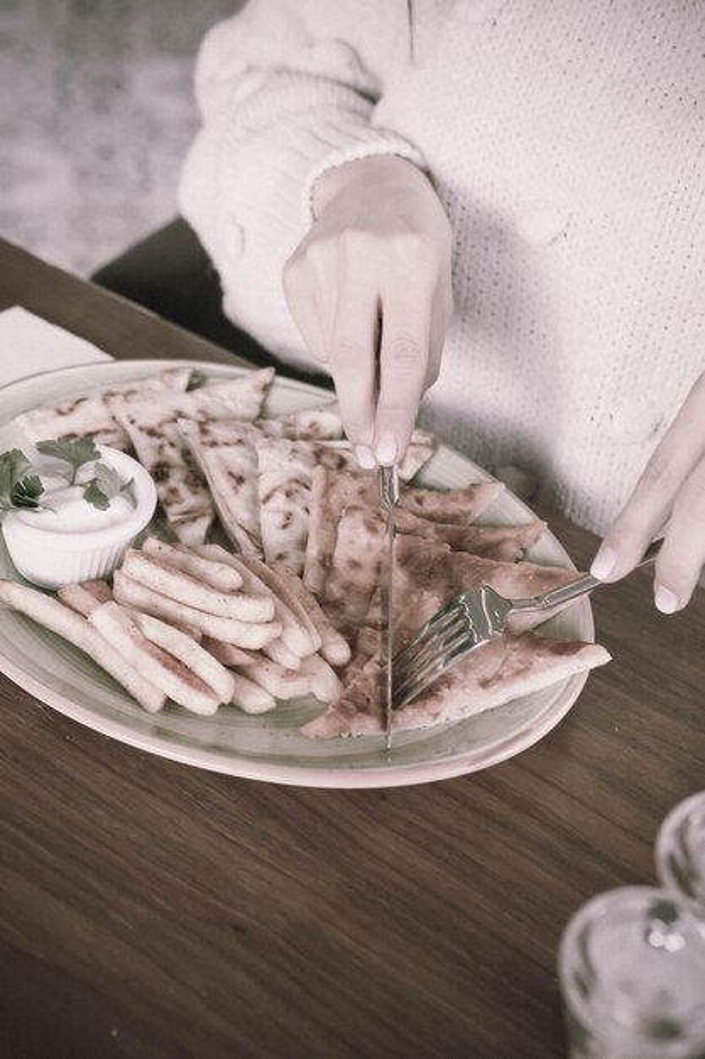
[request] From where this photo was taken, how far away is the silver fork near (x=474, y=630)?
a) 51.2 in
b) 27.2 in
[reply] b) 27.2 in
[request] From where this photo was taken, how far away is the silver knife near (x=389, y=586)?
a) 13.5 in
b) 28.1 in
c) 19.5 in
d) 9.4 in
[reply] b) 28.1 in
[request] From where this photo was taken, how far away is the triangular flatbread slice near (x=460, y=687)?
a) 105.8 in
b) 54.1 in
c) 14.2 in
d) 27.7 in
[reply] d) 27.7 in
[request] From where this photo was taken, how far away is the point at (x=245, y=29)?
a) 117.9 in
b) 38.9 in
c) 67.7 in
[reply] b) 38.9 in
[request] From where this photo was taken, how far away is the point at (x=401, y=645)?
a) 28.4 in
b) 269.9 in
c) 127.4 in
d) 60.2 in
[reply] a) 28.4 in
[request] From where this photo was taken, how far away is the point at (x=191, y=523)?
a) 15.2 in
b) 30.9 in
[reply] b) 30.9 in
